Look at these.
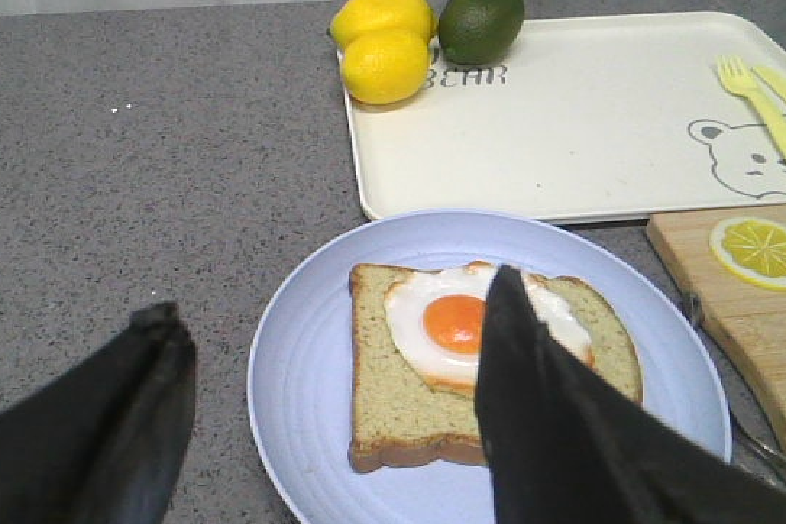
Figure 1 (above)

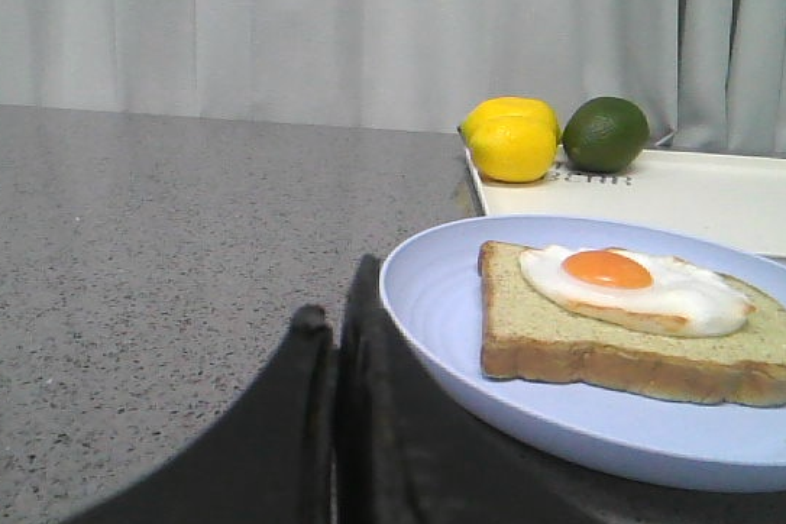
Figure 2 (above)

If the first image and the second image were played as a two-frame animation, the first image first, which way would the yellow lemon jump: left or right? right
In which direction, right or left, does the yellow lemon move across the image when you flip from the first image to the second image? right
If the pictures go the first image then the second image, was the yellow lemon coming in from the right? no
